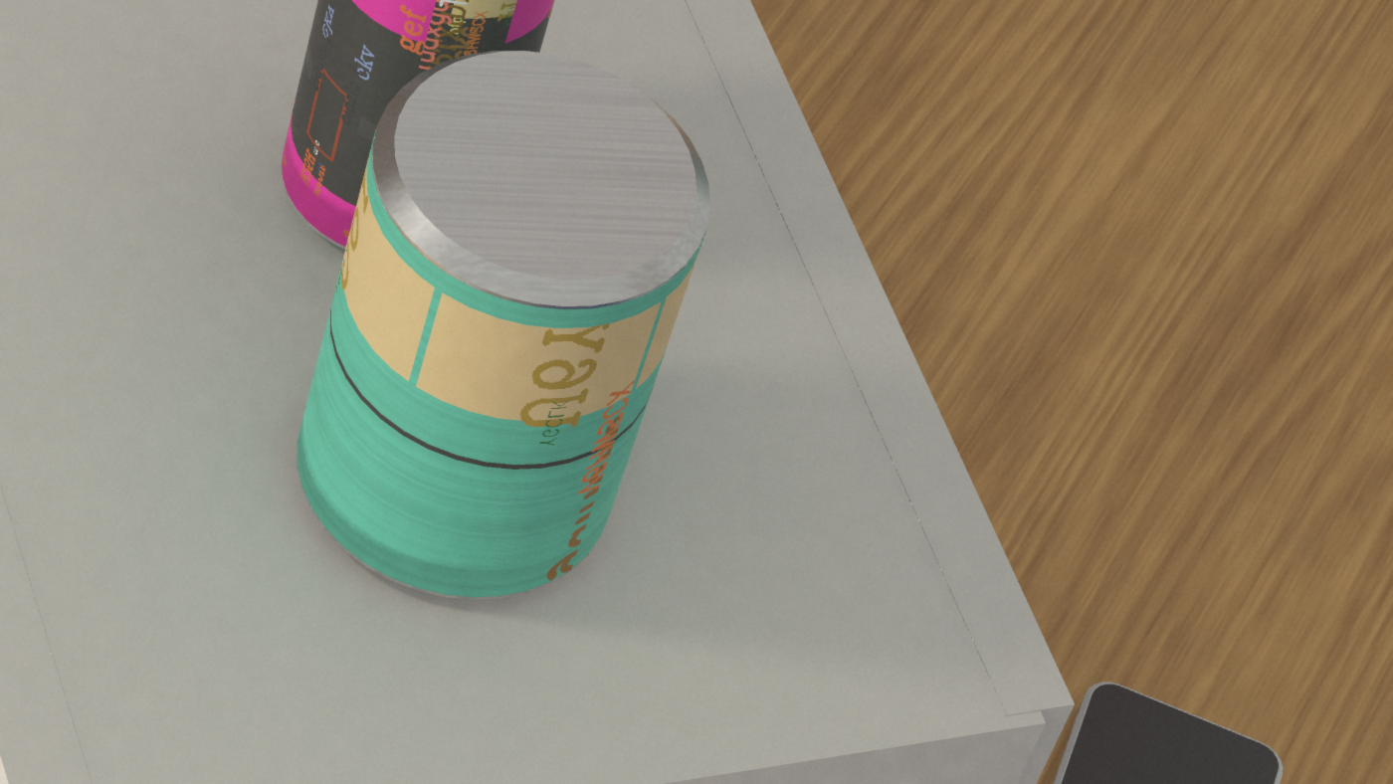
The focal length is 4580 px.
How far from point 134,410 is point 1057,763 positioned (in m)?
0.522

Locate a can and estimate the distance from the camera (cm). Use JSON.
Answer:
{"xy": [498, 321], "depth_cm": 96.4}

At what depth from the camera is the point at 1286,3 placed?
1764 millimetres

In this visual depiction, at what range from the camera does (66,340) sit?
106.3 centimetres

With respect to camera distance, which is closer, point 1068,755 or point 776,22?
point 1068,755

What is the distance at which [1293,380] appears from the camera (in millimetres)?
1635

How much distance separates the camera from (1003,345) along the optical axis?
1.613 metres

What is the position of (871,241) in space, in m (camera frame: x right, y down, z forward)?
(0.062, -0.054, 1.632)

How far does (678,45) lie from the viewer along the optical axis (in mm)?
1171

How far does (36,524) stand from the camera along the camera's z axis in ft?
3.367

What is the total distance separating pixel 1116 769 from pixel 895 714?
45.6 cm

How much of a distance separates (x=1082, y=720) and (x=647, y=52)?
411mm

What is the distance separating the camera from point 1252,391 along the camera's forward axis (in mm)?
1627

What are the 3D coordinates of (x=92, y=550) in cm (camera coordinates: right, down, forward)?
(-13.5, 3.6, 102.5)

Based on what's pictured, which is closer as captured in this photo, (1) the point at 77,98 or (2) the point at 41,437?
(2) the point at 41,437

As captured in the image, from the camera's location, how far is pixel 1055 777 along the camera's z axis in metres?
1.491

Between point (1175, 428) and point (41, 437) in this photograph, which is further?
point (1175, 428)

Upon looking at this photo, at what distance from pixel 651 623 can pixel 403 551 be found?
6.2 centimetres
